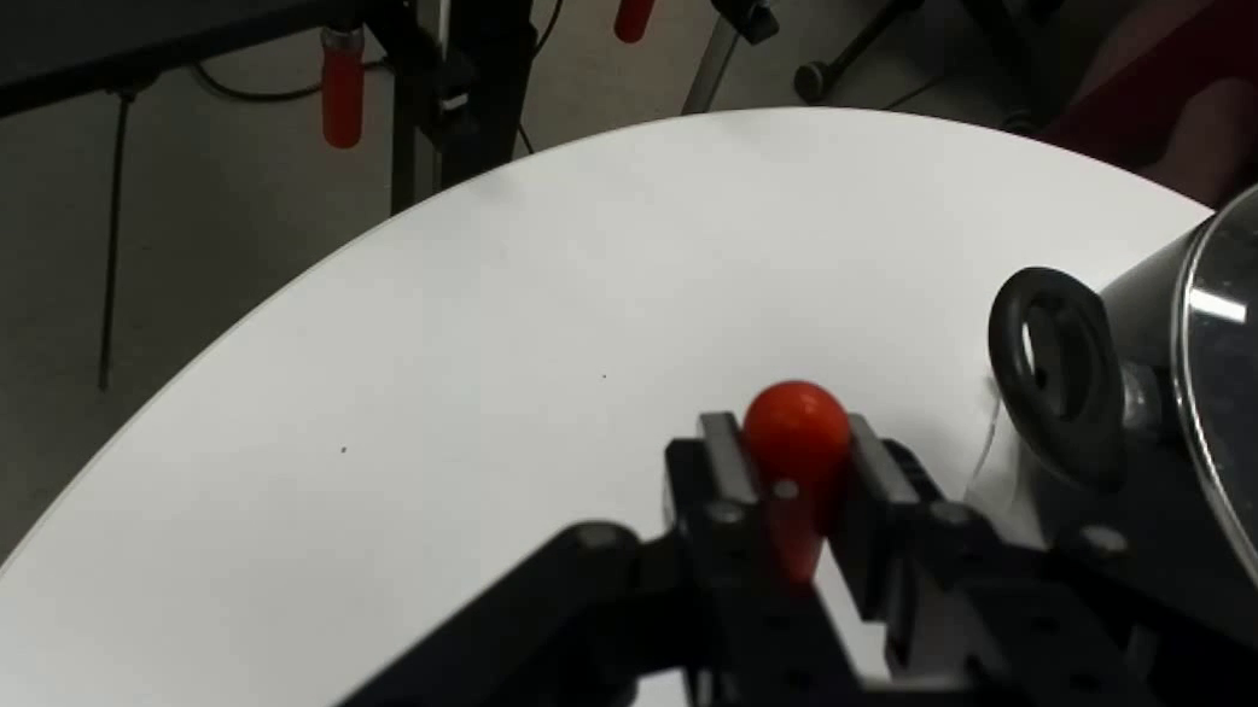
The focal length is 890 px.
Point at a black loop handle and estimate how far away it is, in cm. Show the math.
Pixel: (1087, 454)
Edge pixels: (1030, 268), (1087, 486)
Span in pixels = √((1087 - 1030)² + (486 - 268)²) = 225 px
True span ≈ 7.9 cm
Distance from the camera = focal length · true span / span in pixels = 890 · 7.9 / 225 = 31.2 cm
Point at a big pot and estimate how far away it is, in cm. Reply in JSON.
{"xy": [1177, 484], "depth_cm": 31.4}
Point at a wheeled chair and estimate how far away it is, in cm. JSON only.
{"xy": [988, 19], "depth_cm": 158.9}
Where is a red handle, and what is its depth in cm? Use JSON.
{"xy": [797, 422], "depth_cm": 15.6}
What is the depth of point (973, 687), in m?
0.100
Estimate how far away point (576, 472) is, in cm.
36.4
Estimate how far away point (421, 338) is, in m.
0.373
